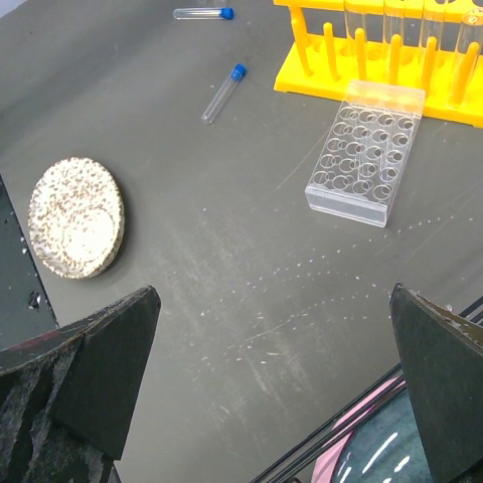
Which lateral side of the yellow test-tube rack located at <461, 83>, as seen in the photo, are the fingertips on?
left
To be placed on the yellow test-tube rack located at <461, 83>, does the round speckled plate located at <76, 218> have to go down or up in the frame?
up
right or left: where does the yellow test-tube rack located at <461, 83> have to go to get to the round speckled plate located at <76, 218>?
left
